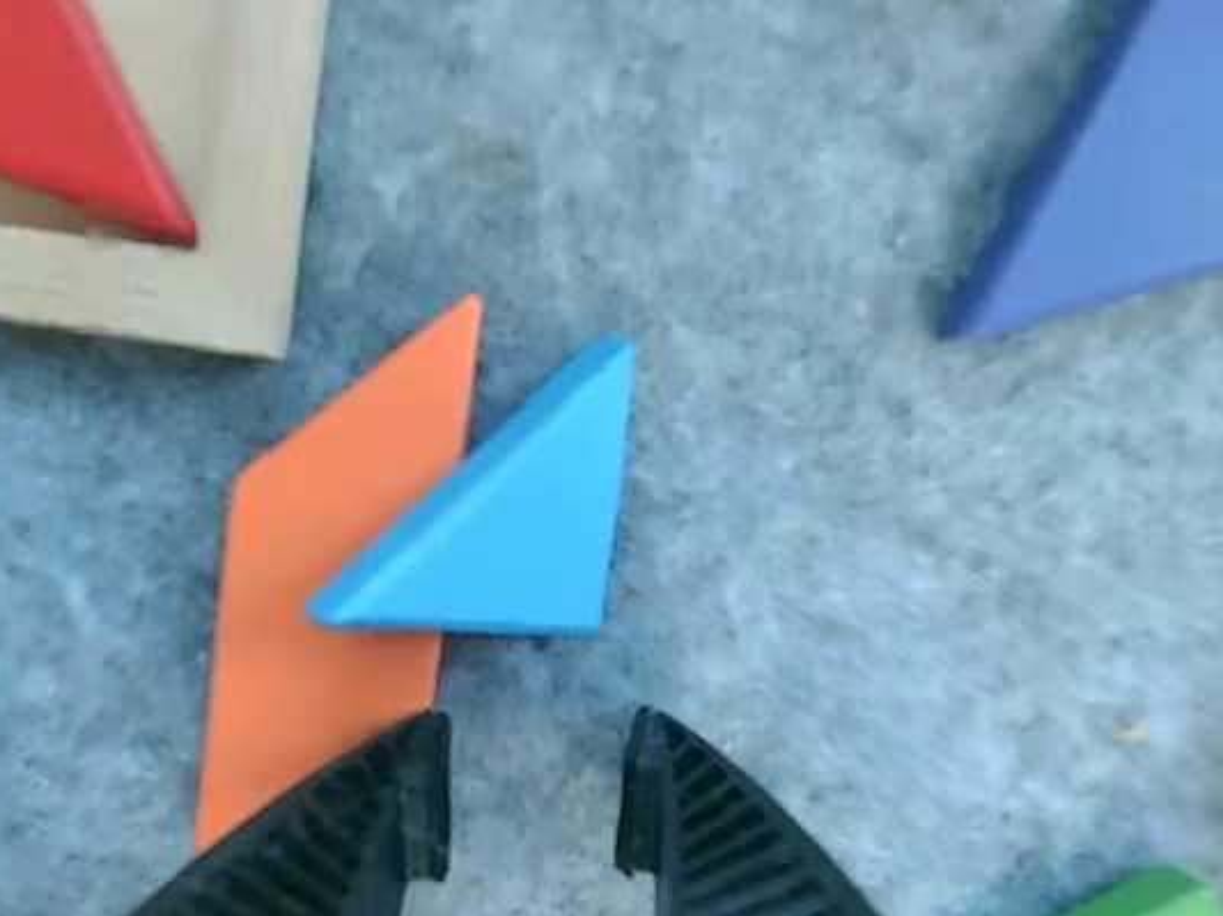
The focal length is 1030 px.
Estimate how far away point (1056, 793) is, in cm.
13.1
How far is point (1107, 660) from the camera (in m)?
0.130
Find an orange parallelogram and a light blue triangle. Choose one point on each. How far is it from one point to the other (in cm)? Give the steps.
Orange parallelogram: at (340, 492), depth: about 11.5 cm
Light blue triangle: at (501, 540), depth: about 10.9 cm
Offset in the image plane: about 1.9 cm
Depth offset = 11.5 - 10.9 = 0.6 cm
Distance = sqrt(offset in the image plane^2 + depth offset^2) = sqrt(1.9^2 + 0.6^2) = 2.0 cm
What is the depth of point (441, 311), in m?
0.121
